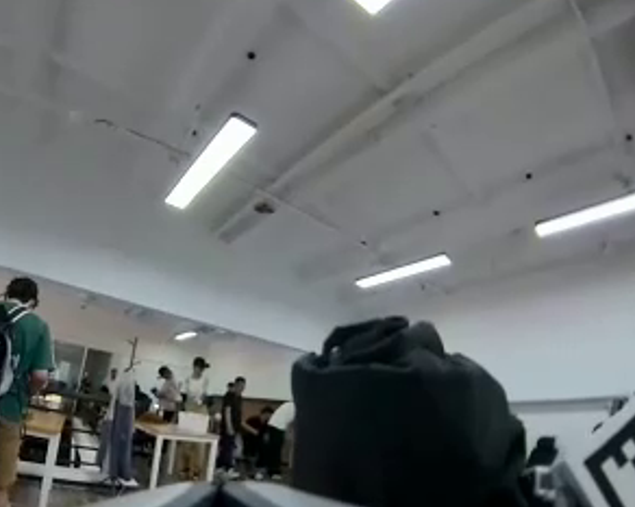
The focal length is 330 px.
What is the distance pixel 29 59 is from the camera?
1.988m

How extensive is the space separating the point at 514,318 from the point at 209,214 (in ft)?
13.440

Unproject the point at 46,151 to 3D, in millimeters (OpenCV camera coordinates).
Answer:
(-2903, -1330, 2881)

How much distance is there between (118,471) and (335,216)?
11.742 feet

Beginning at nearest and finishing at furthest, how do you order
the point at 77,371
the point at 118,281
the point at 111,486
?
the point at 111,486, the point at 118,281, the point at 77,371

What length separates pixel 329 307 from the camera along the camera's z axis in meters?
5.342

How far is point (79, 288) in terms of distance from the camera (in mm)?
2768

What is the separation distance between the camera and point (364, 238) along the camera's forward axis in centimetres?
433.4

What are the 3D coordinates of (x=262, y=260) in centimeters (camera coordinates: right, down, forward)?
(-76.8, 8.2, 465.1)

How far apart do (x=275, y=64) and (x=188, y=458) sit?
4.249 m

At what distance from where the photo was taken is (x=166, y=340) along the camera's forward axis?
4.791 meters

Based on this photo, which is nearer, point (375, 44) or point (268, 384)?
point (375, 44)

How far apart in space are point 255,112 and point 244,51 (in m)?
0.566

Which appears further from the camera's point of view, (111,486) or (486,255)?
(486,255)

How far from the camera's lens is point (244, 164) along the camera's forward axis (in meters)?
3.366

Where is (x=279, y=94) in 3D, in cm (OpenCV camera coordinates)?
(-25.9, -132.7, 271.3)

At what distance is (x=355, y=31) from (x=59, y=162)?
3239 mm

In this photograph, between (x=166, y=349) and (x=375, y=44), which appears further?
(x=166, y=349)

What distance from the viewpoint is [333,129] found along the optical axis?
3038 millimetres

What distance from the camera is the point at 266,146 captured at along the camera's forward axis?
3.181 metres

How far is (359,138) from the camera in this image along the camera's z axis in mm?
3011

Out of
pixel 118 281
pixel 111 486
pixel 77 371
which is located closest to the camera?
pixel 111 486

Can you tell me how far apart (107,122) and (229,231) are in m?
2.250
